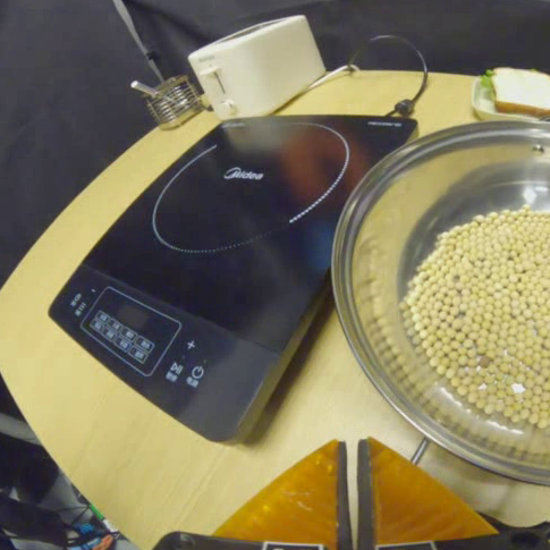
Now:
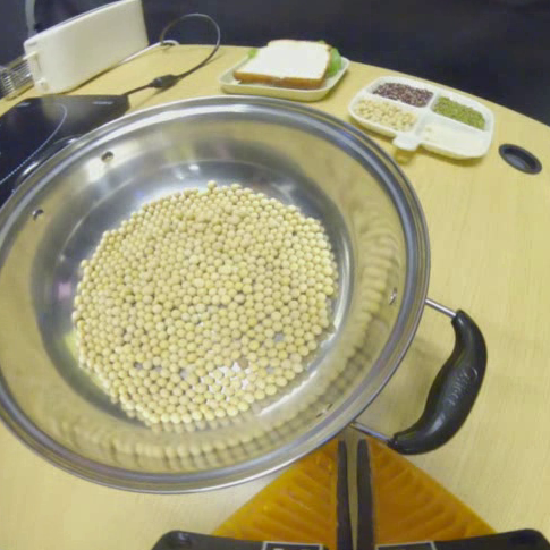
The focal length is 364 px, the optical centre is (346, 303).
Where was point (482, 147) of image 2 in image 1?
out of view
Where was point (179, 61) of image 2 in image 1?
[387, 87]
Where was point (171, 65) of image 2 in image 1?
[381, 90]
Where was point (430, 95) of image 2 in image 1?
out of view
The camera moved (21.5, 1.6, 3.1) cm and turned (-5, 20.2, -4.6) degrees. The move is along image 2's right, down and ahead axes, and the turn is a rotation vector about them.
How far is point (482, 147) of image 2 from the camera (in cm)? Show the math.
Match in image 1: out of view, so can't triangulate
Depth by eye ≈ 33.9 cm
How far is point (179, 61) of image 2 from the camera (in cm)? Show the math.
Match in image 1: (387, 87)
Lens distortion: too large to triangulate
Depth by eye ≈ 42.7 cm
